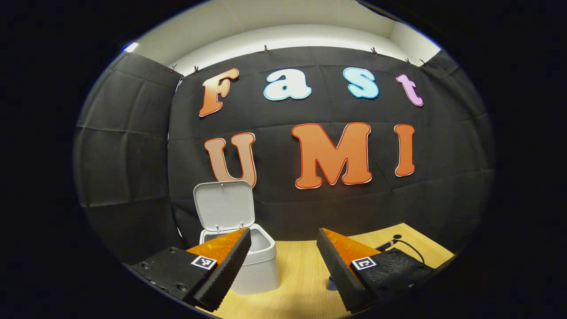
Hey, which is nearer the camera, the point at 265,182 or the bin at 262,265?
bin at 262,265
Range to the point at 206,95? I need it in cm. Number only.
82.0
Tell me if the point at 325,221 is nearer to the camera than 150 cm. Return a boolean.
True
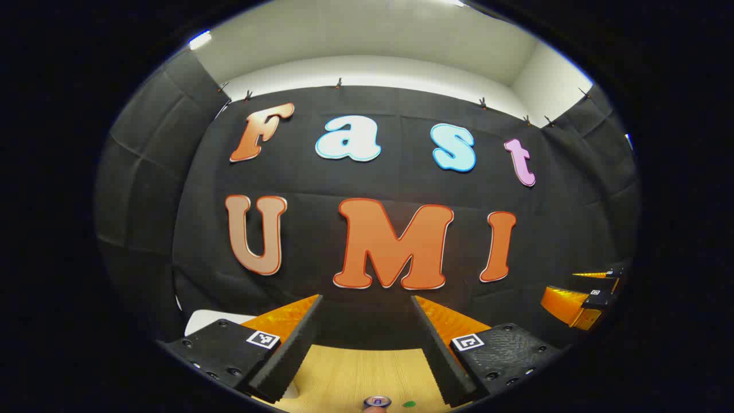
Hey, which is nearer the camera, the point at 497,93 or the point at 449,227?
point at 449,227
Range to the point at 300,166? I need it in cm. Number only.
70.2
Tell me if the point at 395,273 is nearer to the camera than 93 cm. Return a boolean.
True
